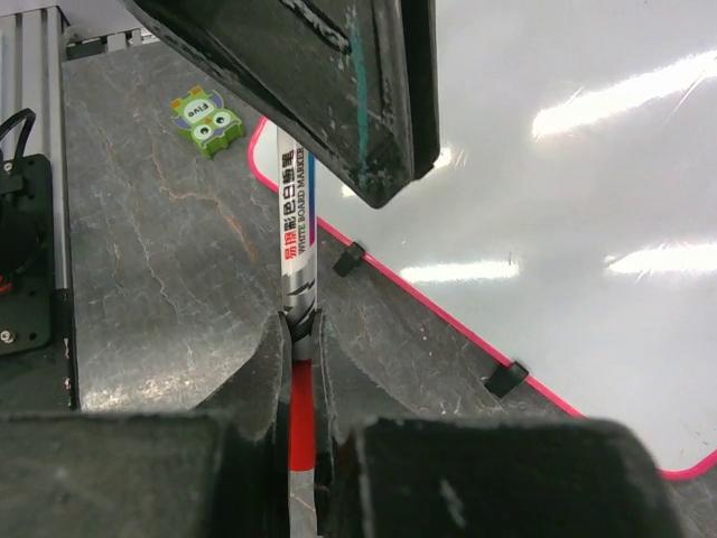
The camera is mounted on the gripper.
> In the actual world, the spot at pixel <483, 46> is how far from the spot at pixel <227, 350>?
30.5 centimetres
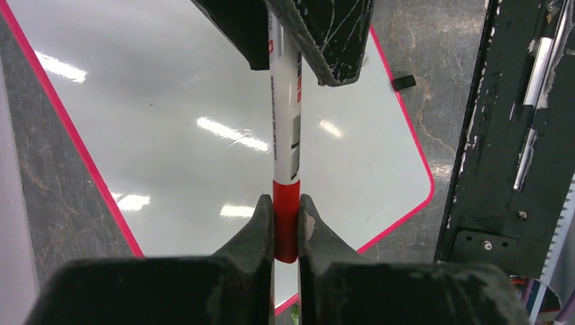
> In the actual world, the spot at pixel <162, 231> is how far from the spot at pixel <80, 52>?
14.3 centimetres
